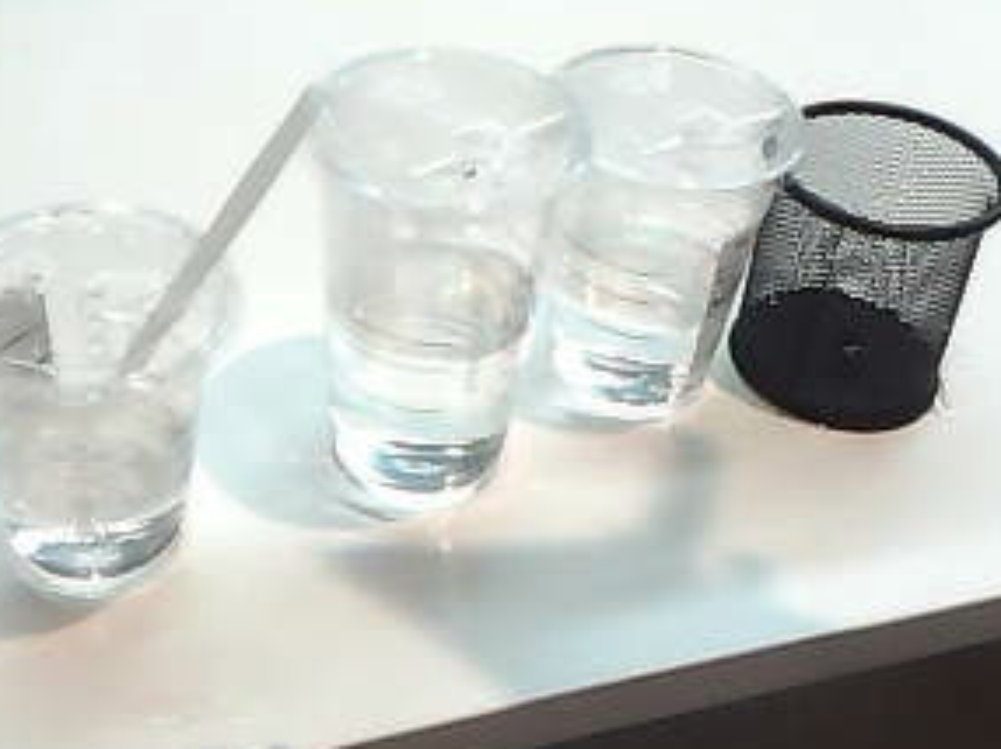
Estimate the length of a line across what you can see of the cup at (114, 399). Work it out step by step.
Physical size ≈ 12.3 cm
Edge pixels: (46, 208), (168, 551)
Size in pixels = sqrt((168 - 46)^2 + (551 - 208)^2) = 364 px
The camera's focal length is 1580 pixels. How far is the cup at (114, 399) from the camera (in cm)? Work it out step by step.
Depth = focal length * physical size / size in pixels = 1580 * 12.3 / 364 = 53.4 cm
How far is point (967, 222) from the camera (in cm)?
57.8
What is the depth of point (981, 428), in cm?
62.9
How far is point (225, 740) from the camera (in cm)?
49.3
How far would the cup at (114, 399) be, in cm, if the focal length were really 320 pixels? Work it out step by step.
Depth = focal length * physical size / size in pixels = 320 * 12.3 / 364 = 10.8 cm
